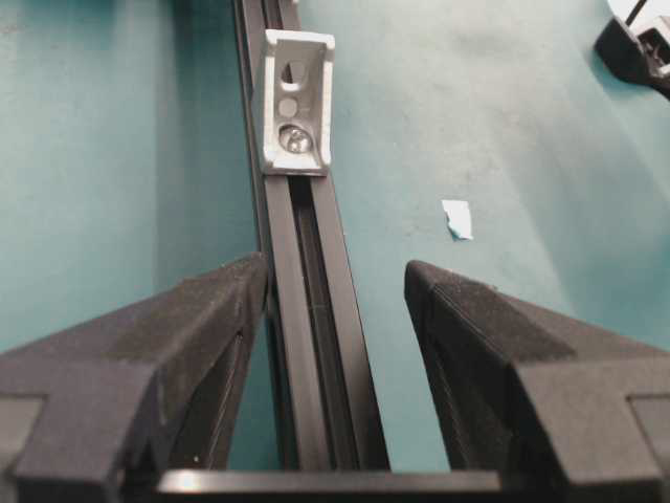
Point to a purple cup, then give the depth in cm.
not found

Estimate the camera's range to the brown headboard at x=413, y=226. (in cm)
brown headboard not visible

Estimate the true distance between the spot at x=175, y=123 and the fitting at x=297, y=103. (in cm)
6.3

